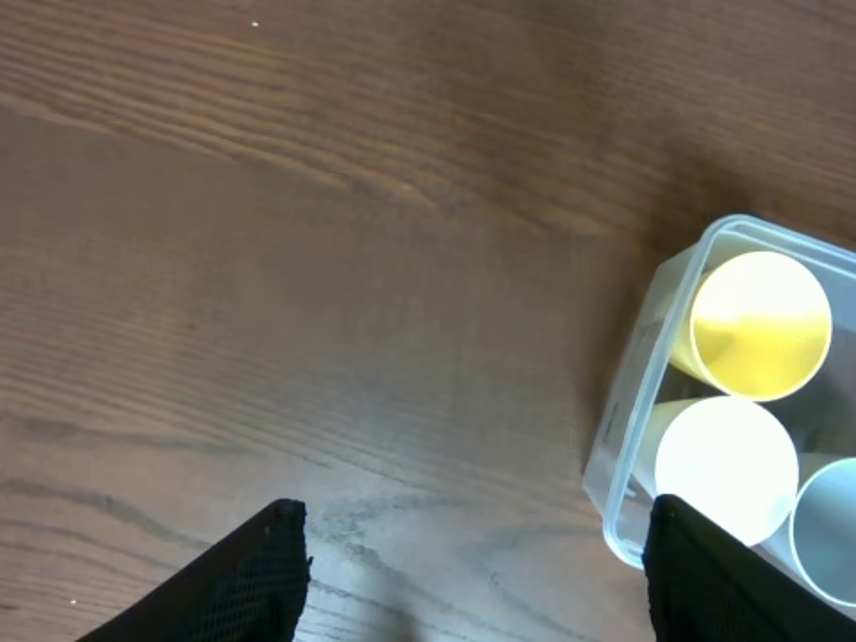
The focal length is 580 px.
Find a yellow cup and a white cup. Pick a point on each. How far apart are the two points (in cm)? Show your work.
Yellow cup: at (755, 337), depth ≈ 32.7 cm
White cup: at (716, 457), depth ≈ 29.6 cm
Offset in the image plane ≈ 7.0 cm
Depth offset = 32.7 − 29.6 = 3.1 cm
Distance = √(offset in the image plane² + depth offset²) = √(7.0² + 3.1²) = 7.7 cm
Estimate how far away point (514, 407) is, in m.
0.382
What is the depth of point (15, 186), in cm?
37.4
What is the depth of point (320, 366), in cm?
37.8
